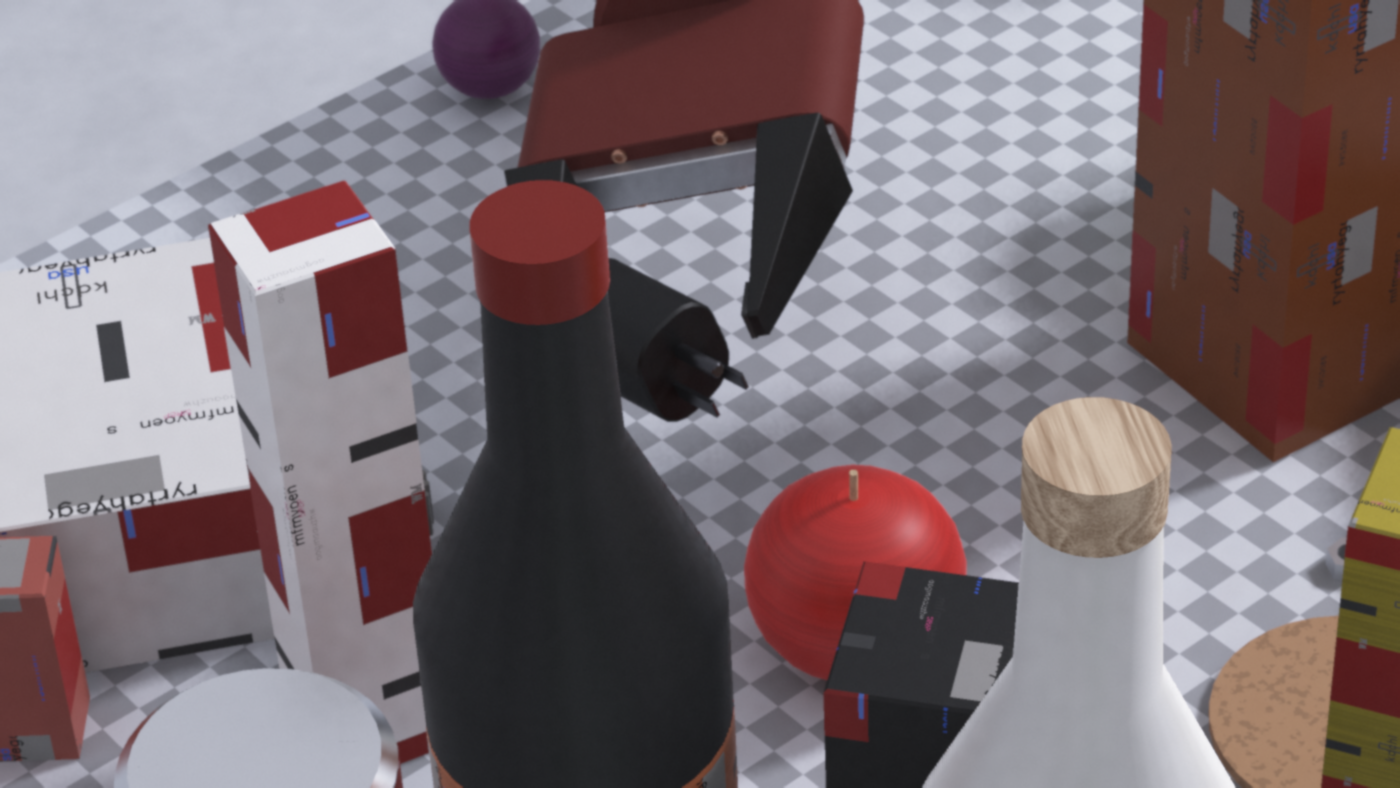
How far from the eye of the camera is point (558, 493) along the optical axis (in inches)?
32.39

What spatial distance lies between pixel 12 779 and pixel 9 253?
4.550 ft

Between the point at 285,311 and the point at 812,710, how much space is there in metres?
0.229

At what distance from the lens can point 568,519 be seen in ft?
2.706

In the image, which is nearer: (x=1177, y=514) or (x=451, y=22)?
(x=1177, y=514)

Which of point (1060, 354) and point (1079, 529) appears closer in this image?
point (1079, 529)

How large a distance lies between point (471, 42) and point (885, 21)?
16.4cm

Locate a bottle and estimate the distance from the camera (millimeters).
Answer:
(567,547), 827 millimeters

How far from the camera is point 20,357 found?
1138 mm

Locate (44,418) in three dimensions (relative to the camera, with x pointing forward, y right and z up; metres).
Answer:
(1.115, -0.202, -0.008)

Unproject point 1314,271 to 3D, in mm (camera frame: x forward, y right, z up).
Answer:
(1129, 192, 38)

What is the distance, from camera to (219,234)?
3.199 ft

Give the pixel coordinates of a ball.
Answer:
(486, 46)

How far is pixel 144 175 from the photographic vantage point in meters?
2.495

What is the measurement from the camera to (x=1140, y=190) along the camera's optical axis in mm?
1176

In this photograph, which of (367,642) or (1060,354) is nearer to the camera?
(367,642)

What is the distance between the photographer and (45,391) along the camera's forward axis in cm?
112.5

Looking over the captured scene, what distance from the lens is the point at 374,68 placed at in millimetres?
2582

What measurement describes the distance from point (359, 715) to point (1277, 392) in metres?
0.353
